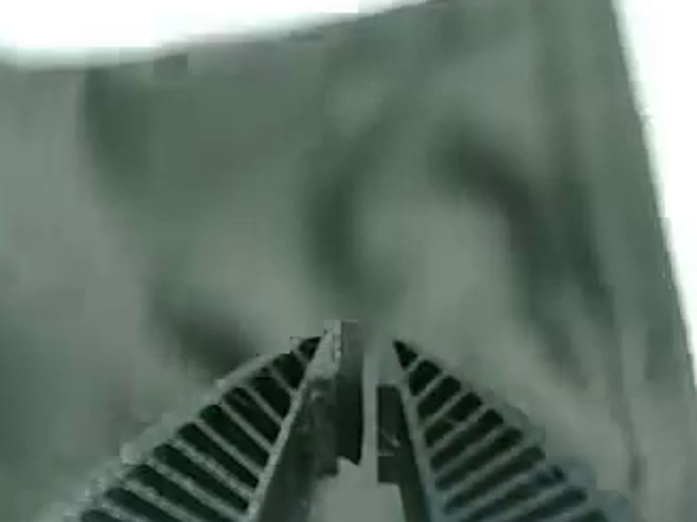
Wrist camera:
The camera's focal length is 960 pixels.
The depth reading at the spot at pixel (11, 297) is 25.0 centimeters.
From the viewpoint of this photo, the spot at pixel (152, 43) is 27.0 centimeters away.
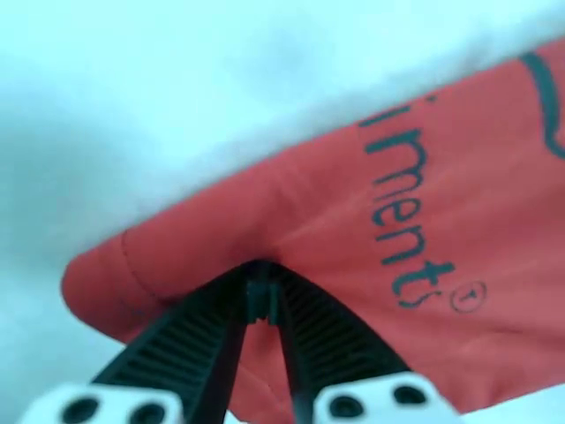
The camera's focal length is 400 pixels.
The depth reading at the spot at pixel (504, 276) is 14.0 centimeters.
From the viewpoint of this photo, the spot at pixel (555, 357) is 16.3 centimeters away.
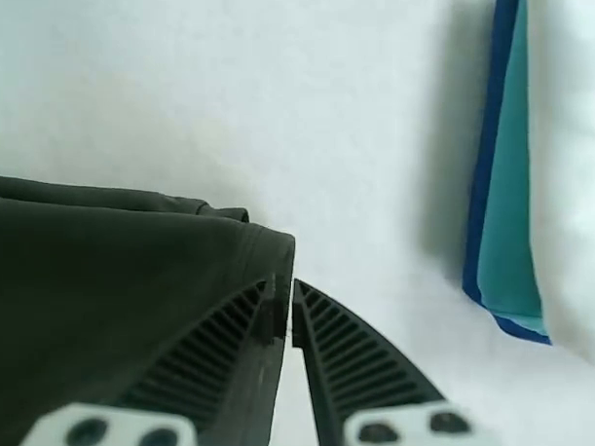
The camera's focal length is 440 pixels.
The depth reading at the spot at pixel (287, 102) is 18.3 centimeters.
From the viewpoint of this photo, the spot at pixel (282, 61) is 18.2 centimeters away.
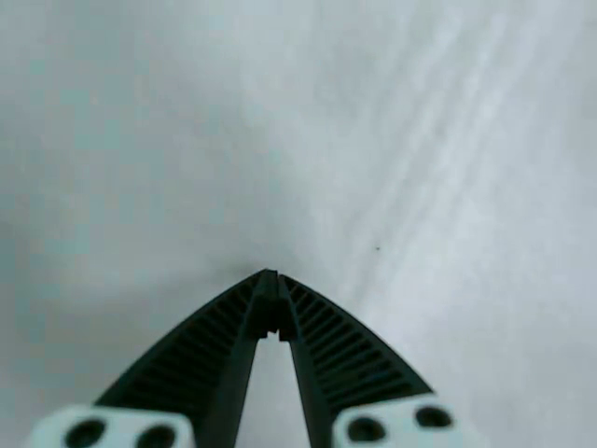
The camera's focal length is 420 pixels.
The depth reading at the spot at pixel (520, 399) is 13.0 centimeters.
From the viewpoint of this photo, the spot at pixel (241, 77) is 11.6 centimeters away.
